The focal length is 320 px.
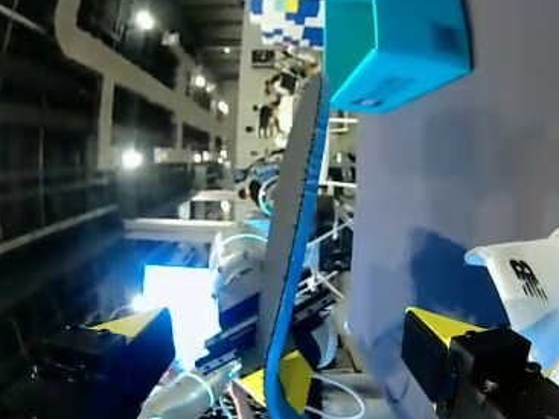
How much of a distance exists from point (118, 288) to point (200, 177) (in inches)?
125.62

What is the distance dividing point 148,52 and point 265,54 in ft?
9.496

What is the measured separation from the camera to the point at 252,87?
6.764 metres

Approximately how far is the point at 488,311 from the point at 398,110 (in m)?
0.437

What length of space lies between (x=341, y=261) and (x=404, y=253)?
3.003 m

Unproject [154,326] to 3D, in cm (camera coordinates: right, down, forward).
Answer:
(-4.2, 3.9, 9.6)

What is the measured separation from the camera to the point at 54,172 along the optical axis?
14.769 ft

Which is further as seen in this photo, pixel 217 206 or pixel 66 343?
pixel 217 206

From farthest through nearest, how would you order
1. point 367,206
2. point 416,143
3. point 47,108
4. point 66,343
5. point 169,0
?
point 169,0 > point 47,108 > point 367,206 > point 416,143 > point 66,343

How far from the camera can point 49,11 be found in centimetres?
346.7

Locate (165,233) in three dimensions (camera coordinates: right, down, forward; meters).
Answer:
(-2.322, 0.507, 6.226)

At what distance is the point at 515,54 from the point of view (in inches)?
9.80

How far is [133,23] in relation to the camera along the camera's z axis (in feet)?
19.015

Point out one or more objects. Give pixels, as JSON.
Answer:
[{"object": "insole", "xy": [296, 265]}]

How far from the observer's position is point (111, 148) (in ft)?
19.555

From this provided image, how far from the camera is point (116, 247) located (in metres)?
6.205

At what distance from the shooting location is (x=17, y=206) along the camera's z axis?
146.97 inches

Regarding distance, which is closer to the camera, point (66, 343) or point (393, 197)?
point (66, 343)
